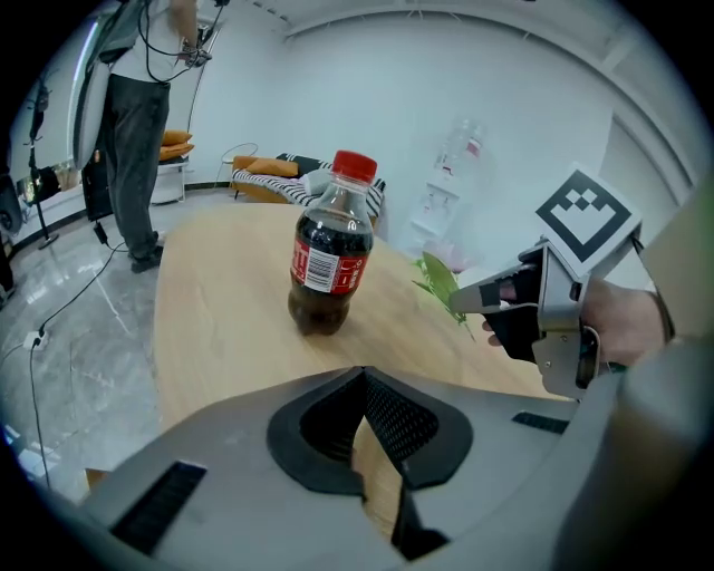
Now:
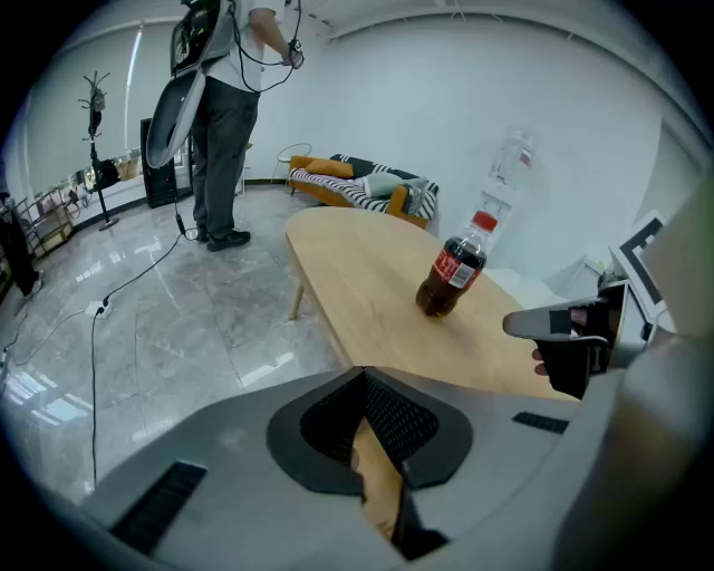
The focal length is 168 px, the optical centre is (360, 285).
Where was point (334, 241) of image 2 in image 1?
[216, 242]
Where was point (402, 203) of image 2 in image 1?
hidden
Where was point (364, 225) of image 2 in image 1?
[266, 220]
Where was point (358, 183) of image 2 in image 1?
[301, 182]
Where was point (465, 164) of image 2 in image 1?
[412, 158]
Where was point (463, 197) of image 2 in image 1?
[410, 192]
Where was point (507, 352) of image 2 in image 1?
[443, 375]
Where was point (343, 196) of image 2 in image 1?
[283, 196]
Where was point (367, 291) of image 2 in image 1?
[221, 305]
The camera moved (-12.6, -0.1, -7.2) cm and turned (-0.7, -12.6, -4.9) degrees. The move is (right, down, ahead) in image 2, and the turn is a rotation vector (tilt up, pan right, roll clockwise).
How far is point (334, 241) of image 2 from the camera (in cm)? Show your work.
Same point in image 1: (216, 242)
Lens distortion: too large to triangulate
Estimated depth ≈ 35.0 cm
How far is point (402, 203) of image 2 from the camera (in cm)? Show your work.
Same point in image 1: hidden, so can't triangulate
Estimated depth ≈ 106.4 cm
